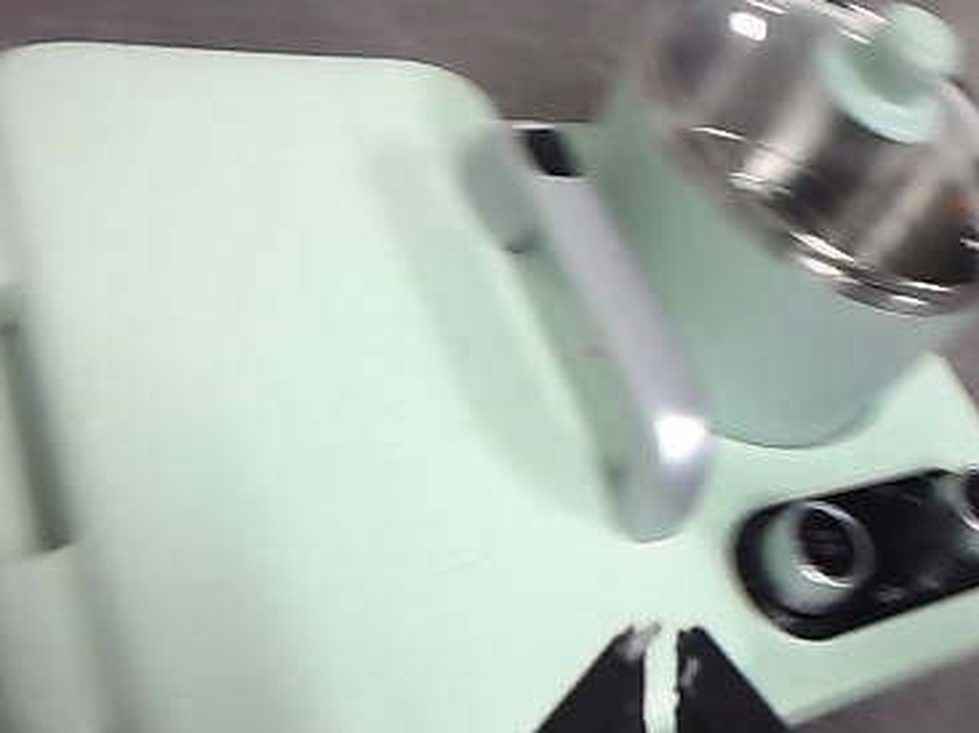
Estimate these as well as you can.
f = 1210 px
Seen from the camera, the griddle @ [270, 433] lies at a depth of 0.314 m.
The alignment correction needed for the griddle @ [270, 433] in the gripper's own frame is 0.102 m left and 0.052 m down.
